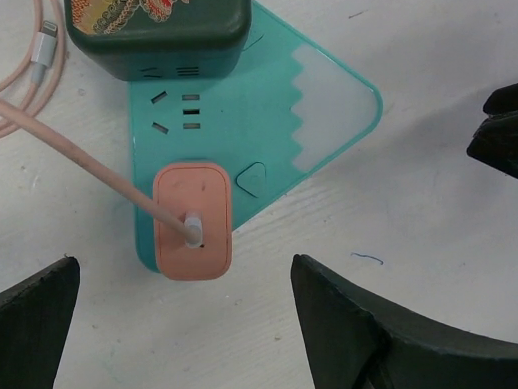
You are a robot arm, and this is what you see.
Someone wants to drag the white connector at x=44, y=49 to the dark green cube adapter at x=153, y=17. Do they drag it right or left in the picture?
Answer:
right
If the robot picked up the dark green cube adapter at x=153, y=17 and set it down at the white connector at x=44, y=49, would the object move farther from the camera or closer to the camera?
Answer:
farther
